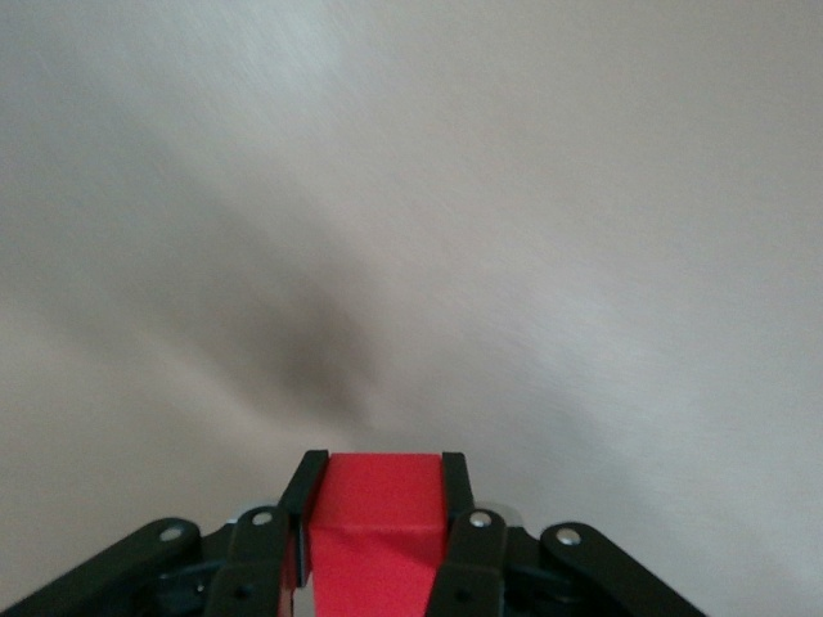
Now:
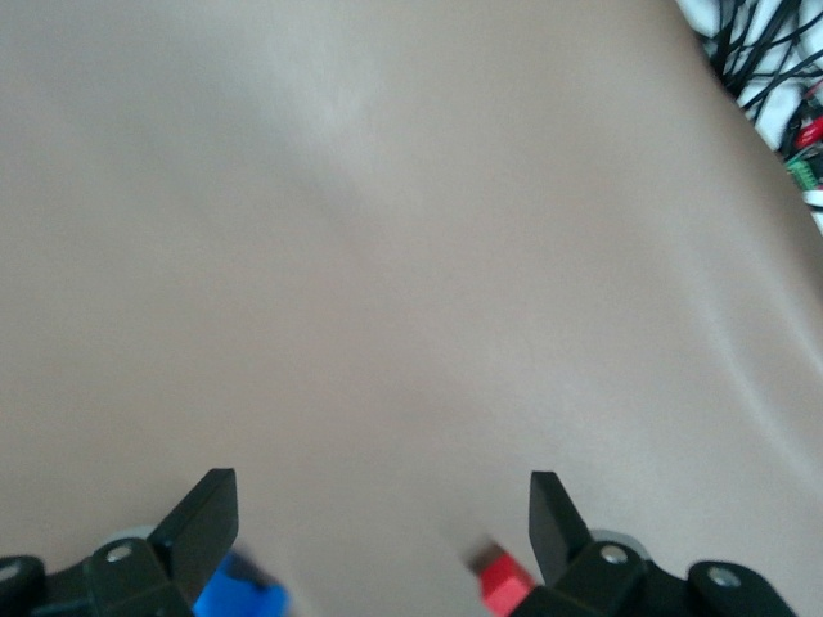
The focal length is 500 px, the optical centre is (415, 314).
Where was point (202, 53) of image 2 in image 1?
out of view
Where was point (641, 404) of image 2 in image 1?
out of view
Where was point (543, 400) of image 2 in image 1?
out of view
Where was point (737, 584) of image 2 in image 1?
on the gripper
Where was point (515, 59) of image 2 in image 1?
out of view
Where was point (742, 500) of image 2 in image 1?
out of view
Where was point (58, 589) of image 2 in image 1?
on the gripper
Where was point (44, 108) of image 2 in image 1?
out of view
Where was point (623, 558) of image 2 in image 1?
on the gripper
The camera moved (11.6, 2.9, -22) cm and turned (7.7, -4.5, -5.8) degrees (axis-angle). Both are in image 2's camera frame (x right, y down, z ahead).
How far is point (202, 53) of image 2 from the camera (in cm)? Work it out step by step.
Same point in image 1: out of view, so can't triangulate
Depth ≈ 39.8 cm
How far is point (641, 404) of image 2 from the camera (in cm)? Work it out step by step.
Same point in image 1: out of view, so can't triangulate
Depth ≈ 41.1 cm
